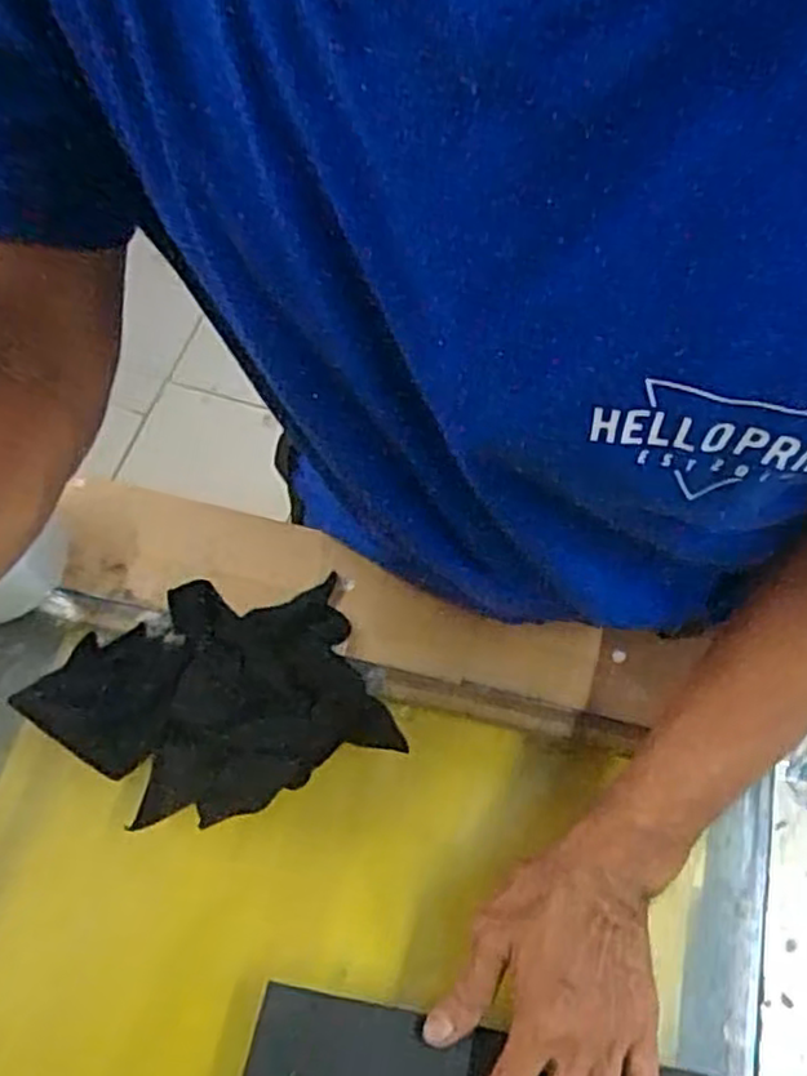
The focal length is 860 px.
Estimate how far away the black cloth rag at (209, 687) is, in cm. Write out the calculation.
Edge pixels: (10, 705), (337, 574)
True size ≈ 20.1 cm
Size in the image = √((337 - 10)² + (705 - 574)²) = 352 px
Distance from the camera = focal length · true size / size in the image = 860 · 20.1 / 352 = 49.1 cm
